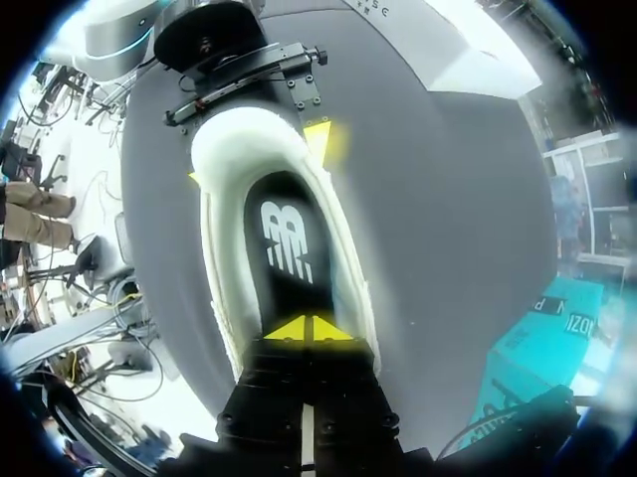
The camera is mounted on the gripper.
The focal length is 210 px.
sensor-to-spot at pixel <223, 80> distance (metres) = 0.115
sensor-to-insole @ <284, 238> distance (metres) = 0.140
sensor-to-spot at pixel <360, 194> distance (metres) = 0.184
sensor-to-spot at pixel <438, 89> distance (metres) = 0.181
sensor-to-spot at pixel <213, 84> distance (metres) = 0.116
